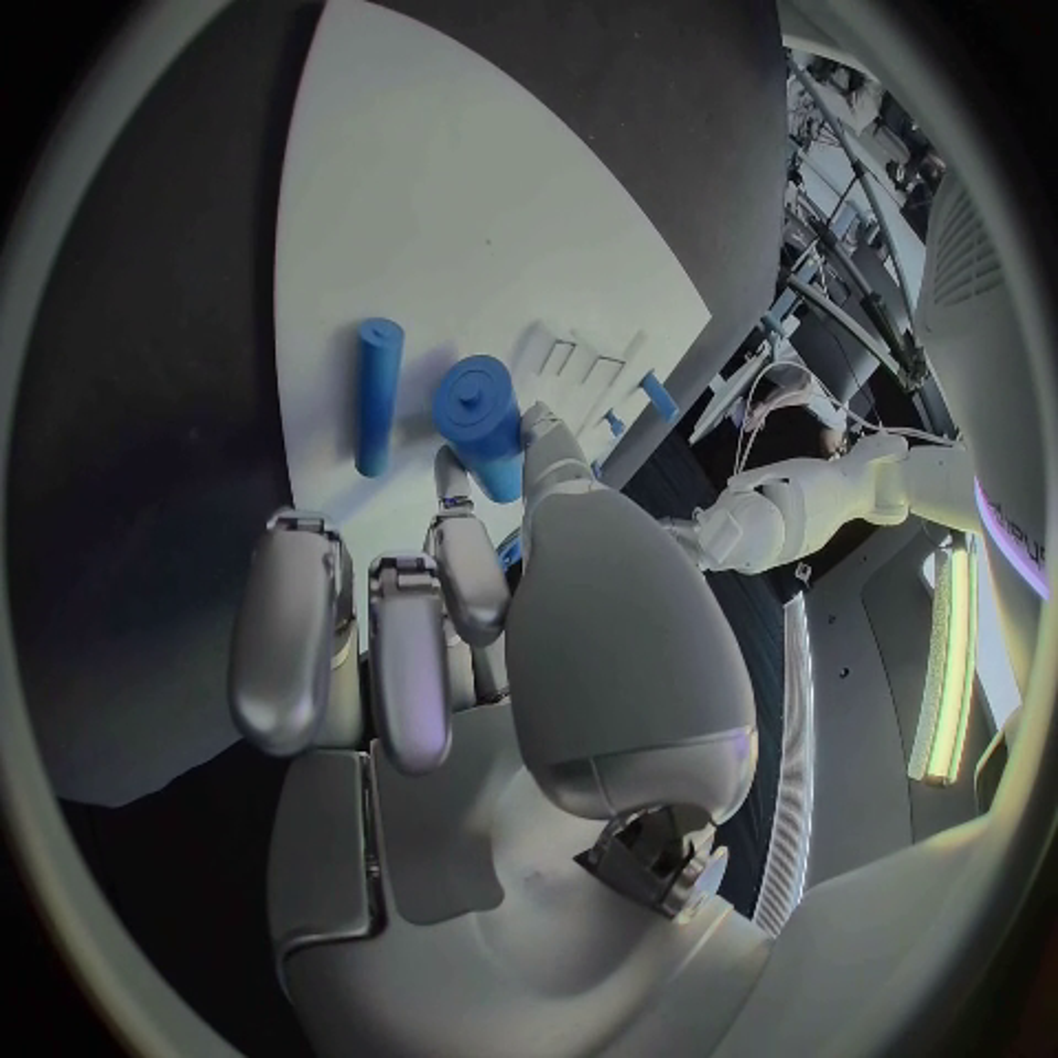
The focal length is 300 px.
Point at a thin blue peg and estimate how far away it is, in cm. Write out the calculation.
Pixel: (378, 395)
Edges: (374, 475), (381, 318)
Size in the image = √((381 − 374)² + (475 − 318)²) = 157 px
Real size ≈ 4.8 cm
Distance from the camera = focal length × real size ÷ size in the image = 300 × 4.8 ÷ 157 = 9.2 cm
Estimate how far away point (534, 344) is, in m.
0.134
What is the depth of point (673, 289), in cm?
17.9
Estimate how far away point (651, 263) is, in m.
0.142
